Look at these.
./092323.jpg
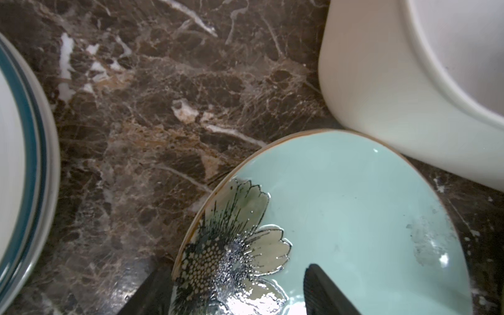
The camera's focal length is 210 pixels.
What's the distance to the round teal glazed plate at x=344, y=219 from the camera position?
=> 6 in
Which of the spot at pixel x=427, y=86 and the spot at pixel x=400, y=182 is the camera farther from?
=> the spot at pixel x=400, y=182
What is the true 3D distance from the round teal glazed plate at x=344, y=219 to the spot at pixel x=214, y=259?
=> 3 in
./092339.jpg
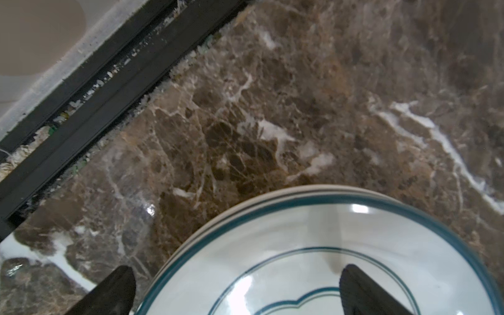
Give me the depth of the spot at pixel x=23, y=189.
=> 4 in
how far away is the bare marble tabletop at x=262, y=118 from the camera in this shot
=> 4 in
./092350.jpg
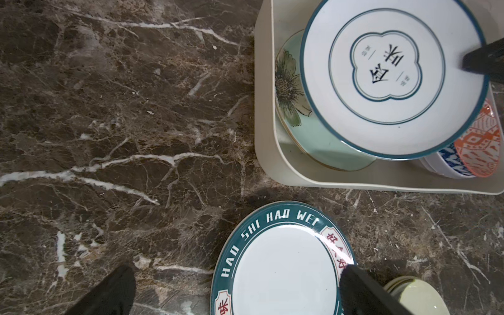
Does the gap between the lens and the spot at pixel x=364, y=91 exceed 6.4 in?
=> yep
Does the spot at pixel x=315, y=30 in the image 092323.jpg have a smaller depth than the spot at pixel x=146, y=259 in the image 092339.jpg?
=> nope
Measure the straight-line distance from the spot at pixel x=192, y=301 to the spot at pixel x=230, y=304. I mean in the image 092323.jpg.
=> 1 in
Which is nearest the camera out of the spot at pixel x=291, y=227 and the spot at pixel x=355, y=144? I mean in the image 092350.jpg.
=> the spot at pixel x=355, y=144
